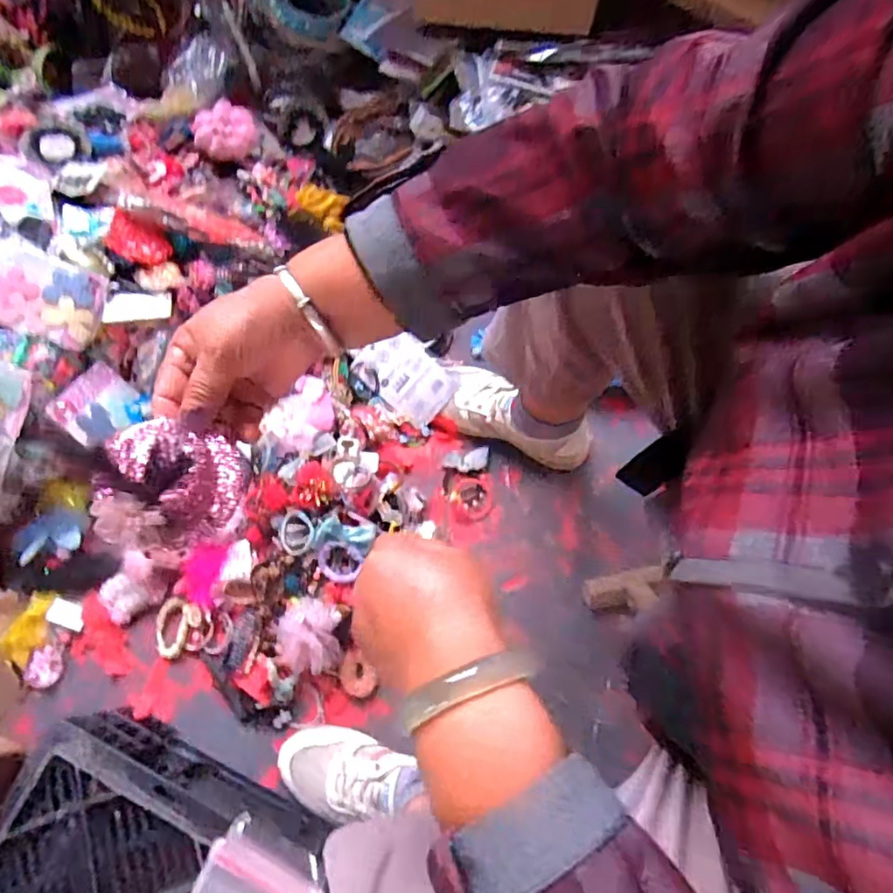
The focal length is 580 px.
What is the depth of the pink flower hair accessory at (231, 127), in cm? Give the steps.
Edge pixels: (191, 131), (262, 131)
Physical span: about 11.4 cm
Apparent span = 262 - 191 = 71 px
Depth = focal length * physical span / apparent span = 580 * 11.4 / 71 = 93.1 cm
